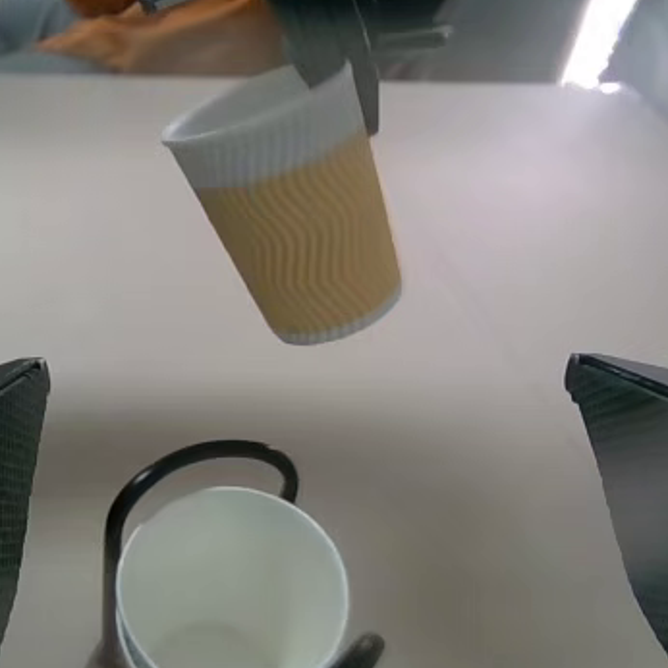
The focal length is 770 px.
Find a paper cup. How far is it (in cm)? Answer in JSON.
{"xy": [275, 157], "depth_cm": 22.5}
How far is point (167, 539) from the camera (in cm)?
24.8
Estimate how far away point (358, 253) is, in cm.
25.7
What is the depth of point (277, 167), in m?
0.23
